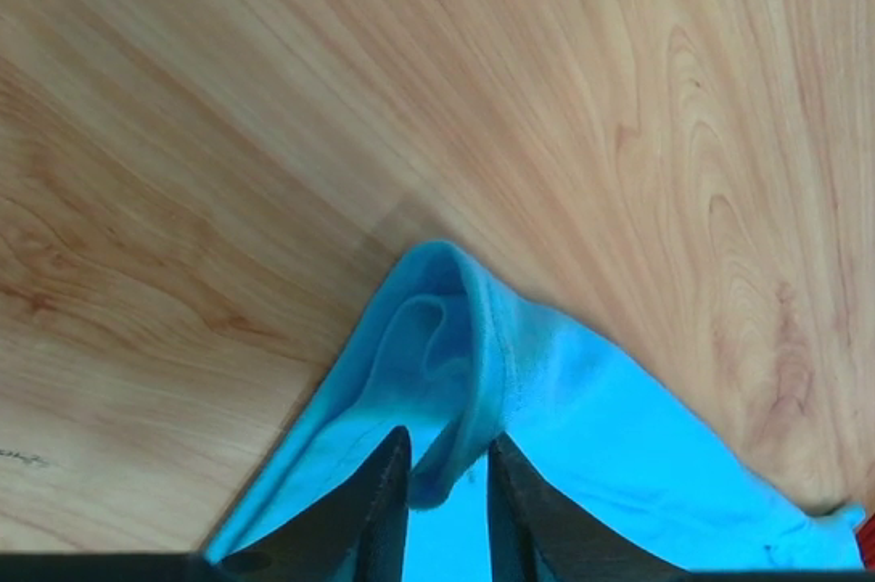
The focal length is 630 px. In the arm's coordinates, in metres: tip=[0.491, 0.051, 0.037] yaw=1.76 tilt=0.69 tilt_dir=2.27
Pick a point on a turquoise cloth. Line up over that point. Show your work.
Turquoise cloth: at (602, 423)
Going straight down, the gripper lands at: (419, 423)
Error right in the image ≈ 0.084 m
Error up in the image ≈ -0.042 m
Image right, in the arm's axes = (cos(yaw), sin(yaw)) = (cos(1.76), sin(1.76)) = (-0.188, 0.982)
Image up, in the arm's axes = (-sin(yaw), cos(yaw)) = (-0.982, -0.188)
Move = error right × image right + error up × image up = 0.084 × (-0.188, 0.982) + (-0.042) × (-0.982, -0.188) = (0.025, 0.090) m
New position = tip + move = (0.491, 0.051) + (0.025, 0.090) = (0.516, 0.141) m
Distance to move = √(0.025² + 0.090²) = 0.093 m
Lined up before the move (within 0.02 m)? 0.093 ≥ 0.02, so no
